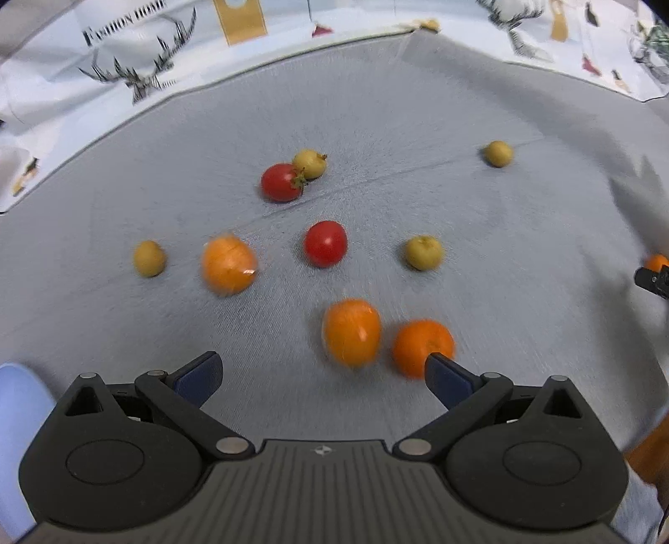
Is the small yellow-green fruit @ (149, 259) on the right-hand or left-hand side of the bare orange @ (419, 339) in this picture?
left

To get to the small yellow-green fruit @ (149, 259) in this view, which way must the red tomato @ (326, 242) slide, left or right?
left

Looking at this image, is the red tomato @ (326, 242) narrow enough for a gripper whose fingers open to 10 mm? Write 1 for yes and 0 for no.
0

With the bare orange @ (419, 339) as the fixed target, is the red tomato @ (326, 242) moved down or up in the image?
down

